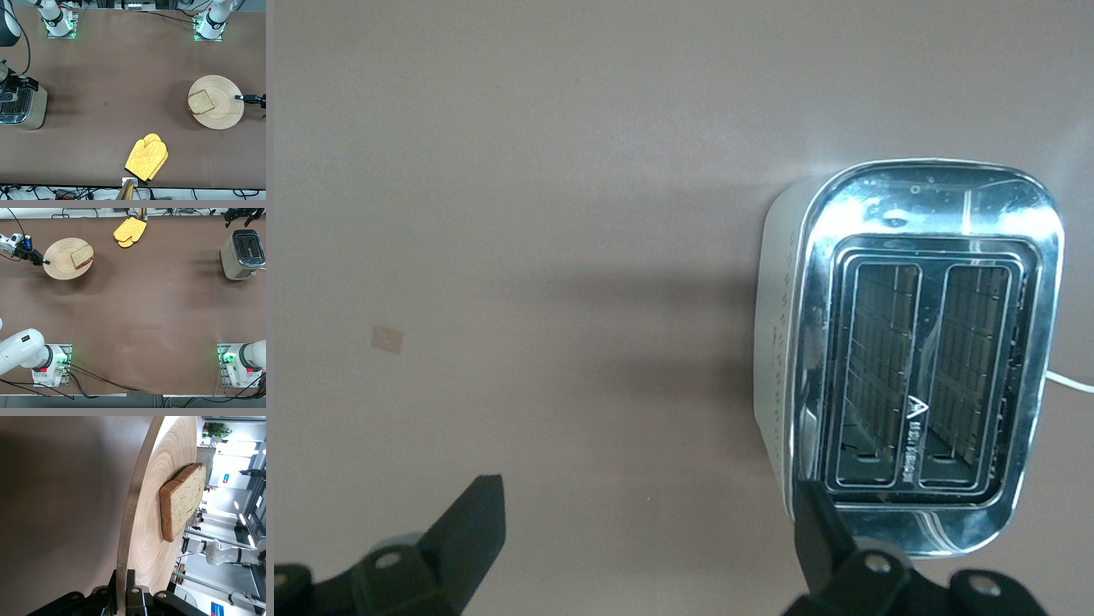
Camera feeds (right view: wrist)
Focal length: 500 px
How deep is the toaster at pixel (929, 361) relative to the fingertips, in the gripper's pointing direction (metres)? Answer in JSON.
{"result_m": 0.13}
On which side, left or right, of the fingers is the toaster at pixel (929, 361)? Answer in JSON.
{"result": "right"}
